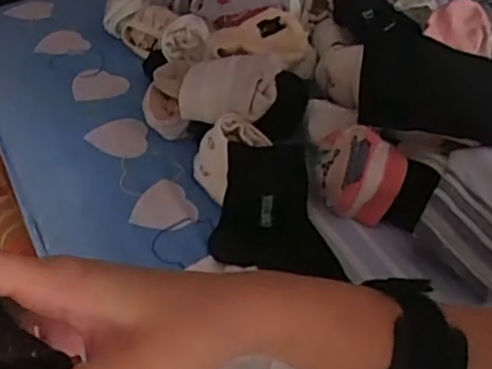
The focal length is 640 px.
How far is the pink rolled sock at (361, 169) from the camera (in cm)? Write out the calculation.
Opposite edges: (319, 147), (397, 196)
Physical span ≈ 8.2 cm
Apparent span = √((397 − 319)² + (196 − 147)²) = 92 px
Distance = focal length × physical span ÷ apparent span = 640 × 8.2 ÷ 92 = 57.0 cm
